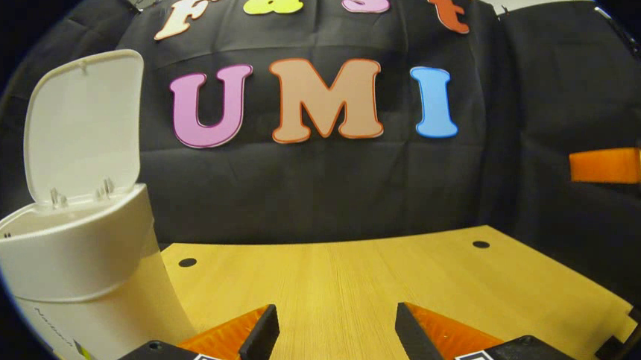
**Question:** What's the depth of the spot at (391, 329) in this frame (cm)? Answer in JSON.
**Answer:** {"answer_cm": 27.9}

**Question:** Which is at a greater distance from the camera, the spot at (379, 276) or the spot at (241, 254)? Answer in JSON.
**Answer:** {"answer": "spot at (241, 254)"}

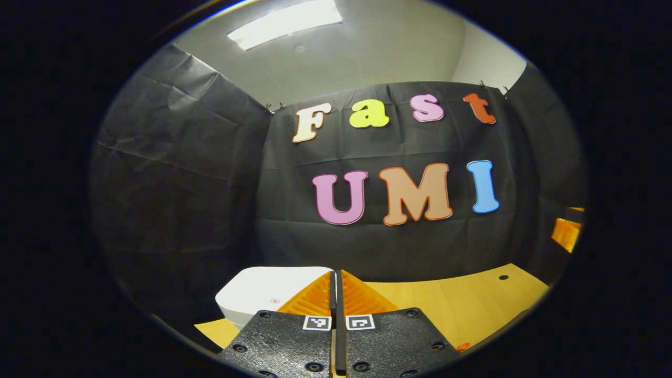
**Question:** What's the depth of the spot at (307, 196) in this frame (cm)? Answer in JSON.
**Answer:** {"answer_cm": 91.7}

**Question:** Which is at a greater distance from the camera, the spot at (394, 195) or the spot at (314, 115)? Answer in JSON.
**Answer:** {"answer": "spot at (314, 115)"}

